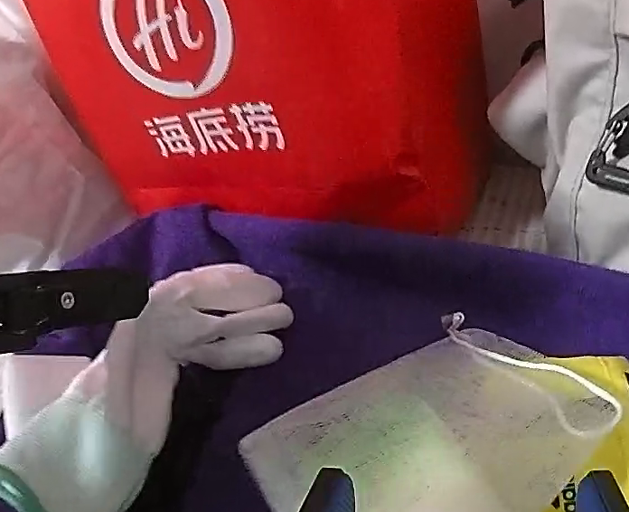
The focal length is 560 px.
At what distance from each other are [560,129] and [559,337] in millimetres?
93

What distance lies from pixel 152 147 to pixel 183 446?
17.2 cm

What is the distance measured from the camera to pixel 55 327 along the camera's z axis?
0.163 metres

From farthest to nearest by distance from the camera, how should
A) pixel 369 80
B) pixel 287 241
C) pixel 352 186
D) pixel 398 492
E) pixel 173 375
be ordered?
pixel 287 241, pixel 352 186, pixel 173 375, pixel 369 80, pixel 398 492

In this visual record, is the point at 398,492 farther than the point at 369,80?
No

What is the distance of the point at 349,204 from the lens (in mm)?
280

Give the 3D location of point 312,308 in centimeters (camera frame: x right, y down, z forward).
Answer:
(-0.1, 2.7, 29.2)

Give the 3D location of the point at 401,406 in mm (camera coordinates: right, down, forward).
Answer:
(28, 50, 178)

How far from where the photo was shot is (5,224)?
0.346 m

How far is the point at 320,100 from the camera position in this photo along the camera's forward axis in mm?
243

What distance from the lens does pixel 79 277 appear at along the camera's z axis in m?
0.173

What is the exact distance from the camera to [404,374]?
0.193 meters

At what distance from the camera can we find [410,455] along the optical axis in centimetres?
16.1

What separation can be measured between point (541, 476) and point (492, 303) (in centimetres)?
10.6

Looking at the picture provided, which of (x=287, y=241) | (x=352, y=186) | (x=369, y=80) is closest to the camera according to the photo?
(x=369, y=80)

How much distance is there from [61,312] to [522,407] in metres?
0.153

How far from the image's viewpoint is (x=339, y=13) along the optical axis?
0.211 meters

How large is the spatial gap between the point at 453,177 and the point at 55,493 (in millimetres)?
238

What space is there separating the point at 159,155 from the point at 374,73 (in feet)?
0.505

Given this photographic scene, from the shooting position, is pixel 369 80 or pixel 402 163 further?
pixel 402 163

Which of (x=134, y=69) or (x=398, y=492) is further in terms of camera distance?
(x=134, y=69)

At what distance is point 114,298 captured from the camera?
18.6 cm

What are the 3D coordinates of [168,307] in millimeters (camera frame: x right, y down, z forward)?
(-68, 21, 252)
